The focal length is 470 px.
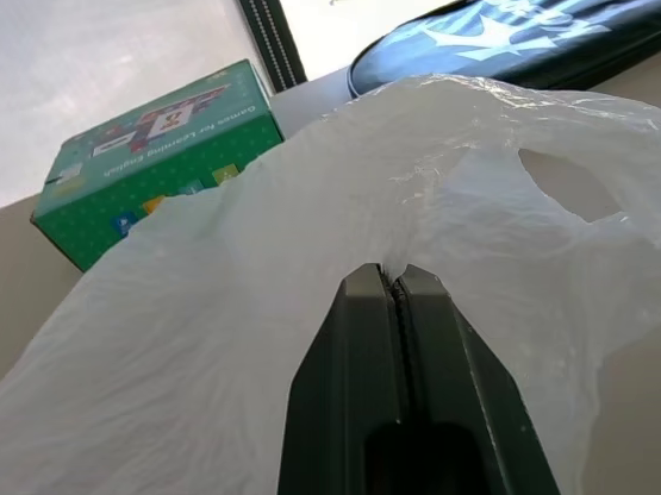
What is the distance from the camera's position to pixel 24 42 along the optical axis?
0.63 m

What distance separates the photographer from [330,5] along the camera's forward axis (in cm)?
84.2

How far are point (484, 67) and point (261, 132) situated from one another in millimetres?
208

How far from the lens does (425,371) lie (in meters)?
0.06

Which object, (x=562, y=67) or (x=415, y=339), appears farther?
(x=562, y=67)

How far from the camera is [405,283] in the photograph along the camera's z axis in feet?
0.27

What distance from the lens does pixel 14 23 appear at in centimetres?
61.5

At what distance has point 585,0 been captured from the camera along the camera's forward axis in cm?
42.2

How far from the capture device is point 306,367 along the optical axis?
0.07 m

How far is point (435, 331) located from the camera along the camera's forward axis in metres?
0.07

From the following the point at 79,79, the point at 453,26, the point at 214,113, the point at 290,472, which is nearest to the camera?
the point at 290,472

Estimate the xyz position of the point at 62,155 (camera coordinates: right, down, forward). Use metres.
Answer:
(-0.221, -0.076, 0.390)

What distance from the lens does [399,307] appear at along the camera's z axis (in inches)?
3.07

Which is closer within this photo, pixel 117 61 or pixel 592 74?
pixel 592 74

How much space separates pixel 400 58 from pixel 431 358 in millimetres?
457

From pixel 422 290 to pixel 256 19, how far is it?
2.418 feet

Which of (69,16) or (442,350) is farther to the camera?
(69,16)

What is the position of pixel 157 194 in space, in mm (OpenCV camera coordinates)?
(-120, -37, 331)

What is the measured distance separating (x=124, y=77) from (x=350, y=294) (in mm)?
726

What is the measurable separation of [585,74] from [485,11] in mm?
161

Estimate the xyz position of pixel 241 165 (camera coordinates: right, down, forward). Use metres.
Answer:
(-0.063, -0.058, 0.336)

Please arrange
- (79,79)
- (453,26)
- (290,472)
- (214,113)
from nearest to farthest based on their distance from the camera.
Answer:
(290,472) < (214,113) < (453,26) < (79,79)

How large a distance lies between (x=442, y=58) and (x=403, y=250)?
0.39 metres
